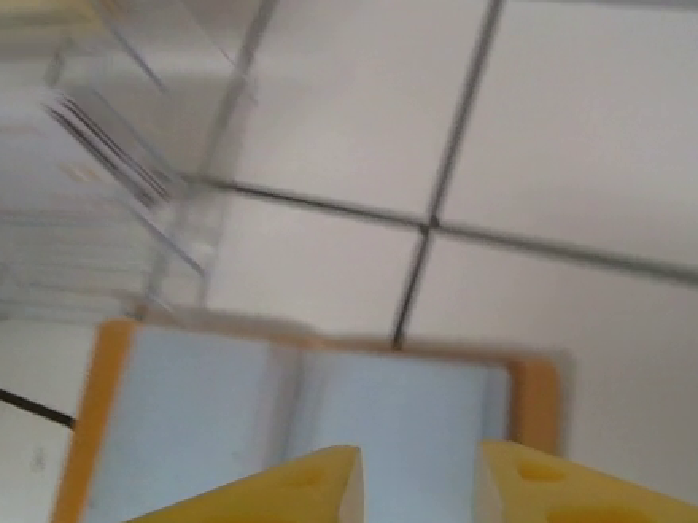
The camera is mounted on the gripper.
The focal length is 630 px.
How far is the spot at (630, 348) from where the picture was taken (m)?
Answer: Approximately 0.179 metres
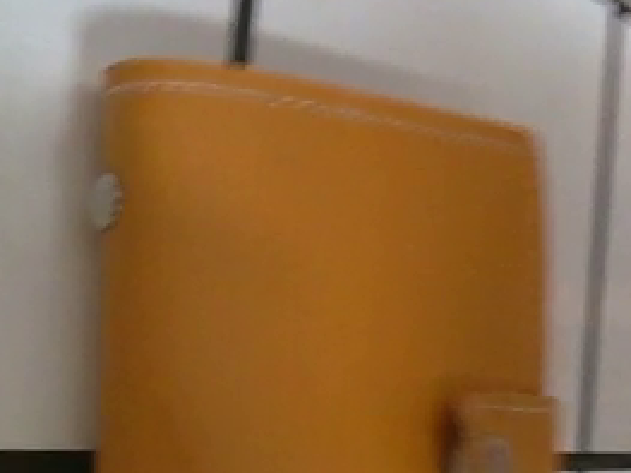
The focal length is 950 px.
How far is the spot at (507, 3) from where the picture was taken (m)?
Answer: Approximately 0.179 metres
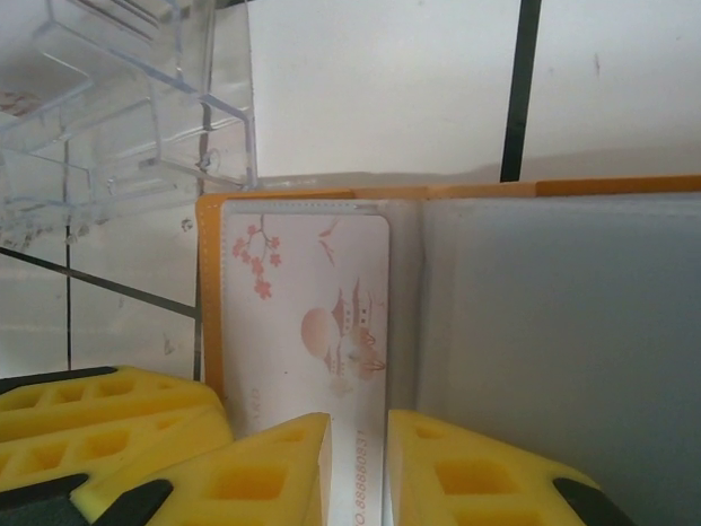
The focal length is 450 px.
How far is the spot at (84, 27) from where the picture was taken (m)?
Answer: Approximately 0.111 metres
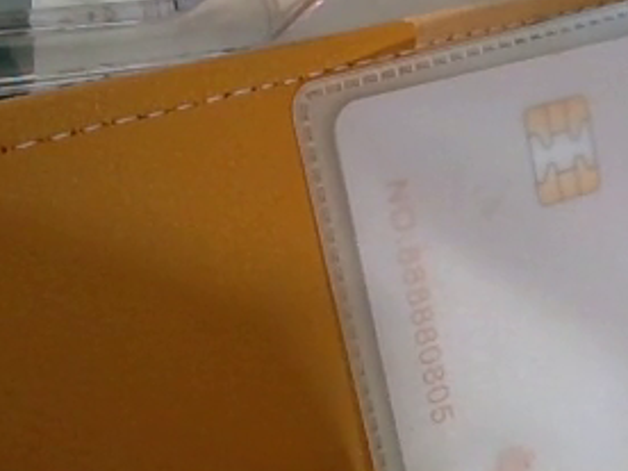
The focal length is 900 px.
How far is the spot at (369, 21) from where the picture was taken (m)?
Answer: Approximately 0.101 metres
